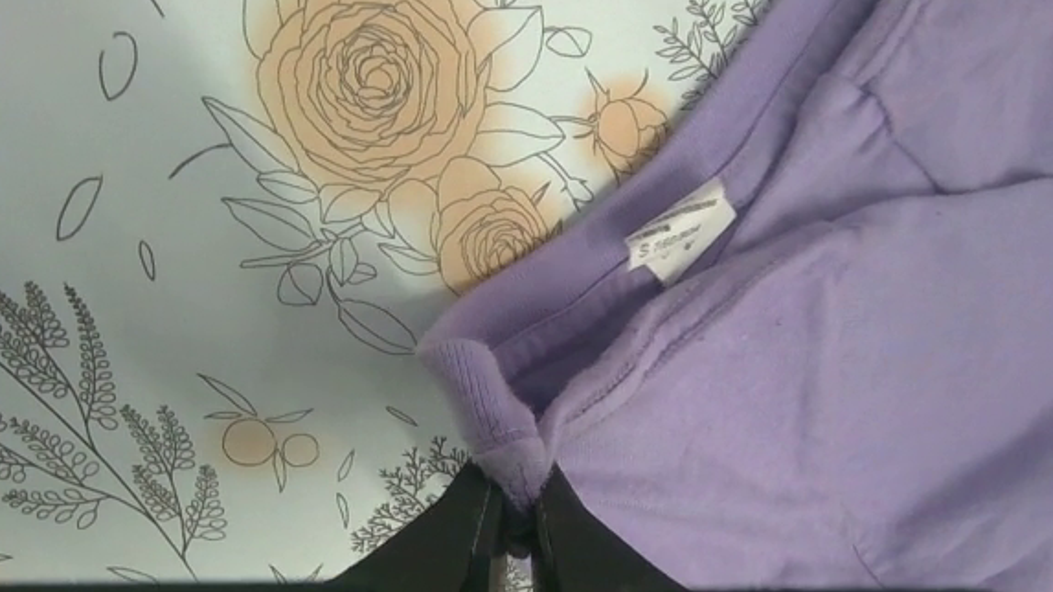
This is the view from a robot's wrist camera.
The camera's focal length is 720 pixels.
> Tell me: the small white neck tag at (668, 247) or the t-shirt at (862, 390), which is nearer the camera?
small white neck tag
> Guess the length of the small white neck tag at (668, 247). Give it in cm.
2.6
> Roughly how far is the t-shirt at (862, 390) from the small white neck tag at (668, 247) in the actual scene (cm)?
9.1
